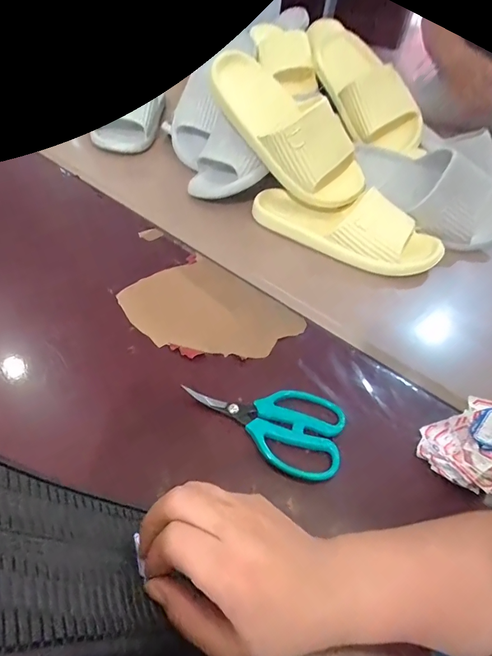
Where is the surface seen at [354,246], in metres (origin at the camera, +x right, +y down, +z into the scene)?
(0.143, -0.106, 0.517)

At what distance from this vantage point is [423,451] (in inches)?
14.03

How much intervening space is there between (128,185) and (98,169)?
0.201ft

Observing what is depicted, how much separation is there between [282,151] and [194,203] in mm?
164

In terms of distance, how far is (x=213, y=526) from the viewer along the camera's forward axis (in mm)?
211

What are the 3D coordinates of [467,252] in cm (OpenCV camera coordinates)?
(31.3, -10.7, 56.0)

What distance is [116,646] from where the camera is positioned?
0.612 ft

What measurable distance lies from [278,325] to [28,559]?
0.326 meters

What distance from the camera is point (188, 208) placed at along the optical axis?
628mm

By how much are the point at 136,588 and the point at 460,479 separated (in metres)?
0.270

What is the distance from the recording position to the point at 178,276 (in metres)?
0.495

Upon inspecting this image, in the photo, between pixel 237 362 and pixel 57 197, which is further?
pixel 57 197

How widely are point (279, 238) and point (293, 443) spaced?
0.322 metres

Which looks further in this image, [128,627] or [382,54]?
[382,54]

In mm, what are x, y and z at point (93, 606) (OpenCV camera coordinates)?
(-74, 134, 190)

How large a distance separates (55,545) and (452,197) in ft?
2.520

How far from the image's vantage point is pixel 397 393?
0.408 metres

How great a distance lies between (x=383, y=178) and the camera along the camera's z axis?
59.5 cm

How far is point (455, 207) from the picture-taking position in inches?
28.03

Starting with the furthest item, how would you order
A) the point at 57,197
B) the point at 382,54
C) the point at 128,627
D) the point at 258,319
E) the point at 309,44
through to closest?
the point at 382,54, the point at 309,44, the point at 57,197, the point at 258,319, the point at 128,627

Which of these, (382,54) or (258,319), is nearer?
(258,319)

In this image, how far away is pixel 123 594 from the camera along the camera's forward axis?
211 millimetres

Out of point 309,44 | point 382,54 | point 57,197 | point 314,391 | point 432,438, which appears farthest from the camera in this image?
point 382,54
